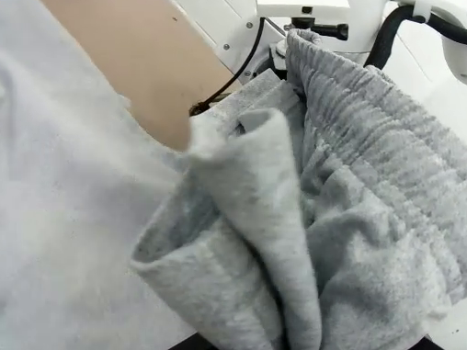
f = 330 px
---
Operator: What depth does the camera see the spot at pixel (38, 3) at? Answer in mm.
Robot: 334
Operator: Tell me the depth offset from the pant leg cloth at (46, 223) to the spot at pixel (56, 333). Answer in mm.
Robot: -41
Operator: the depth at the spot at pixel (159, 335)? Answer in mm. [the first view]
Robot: 233
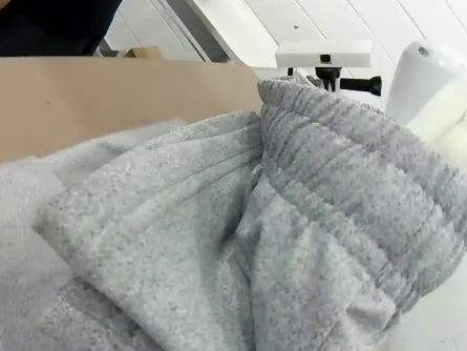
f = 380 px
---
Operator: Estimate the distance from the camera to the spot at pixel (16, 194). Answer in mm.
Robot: 185
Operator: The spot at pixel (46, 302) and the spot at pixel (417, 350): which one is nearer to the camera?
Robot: spot at pixel (46, 302)
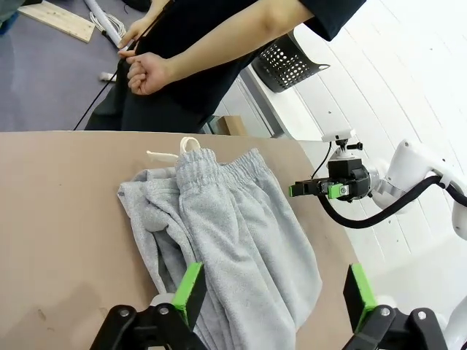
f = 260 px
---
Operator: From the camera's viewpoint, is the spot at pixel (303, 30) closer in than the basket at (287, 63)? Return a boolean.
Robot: false
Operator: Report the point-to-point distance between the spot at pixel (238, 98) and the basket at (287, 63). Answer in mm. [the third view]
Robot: 1171
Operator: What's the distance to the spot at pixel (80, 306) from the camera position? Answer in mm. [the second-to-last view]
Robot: 90
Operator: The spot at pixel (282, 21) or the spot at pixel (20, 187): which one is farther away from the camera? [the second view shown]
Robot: spot at pixel (282, 21)
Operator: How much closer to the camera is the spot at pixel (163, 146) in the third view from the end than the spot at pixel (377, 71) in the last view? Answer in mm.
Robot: 1205
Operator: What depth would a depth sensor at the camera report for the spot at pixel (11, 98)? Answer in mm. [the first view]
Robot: 245
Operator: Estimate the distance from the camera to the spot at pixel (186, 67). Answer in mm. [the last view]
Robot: 484
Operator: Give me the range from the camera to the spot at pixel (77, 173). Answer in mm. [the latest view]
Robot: 232
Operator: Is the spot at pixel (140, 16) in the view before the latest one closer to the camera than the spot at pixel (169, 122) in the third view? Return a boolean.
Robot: false
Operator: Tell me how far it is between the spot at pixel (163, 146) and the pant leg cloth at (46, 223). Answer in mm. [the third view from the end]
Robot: 183
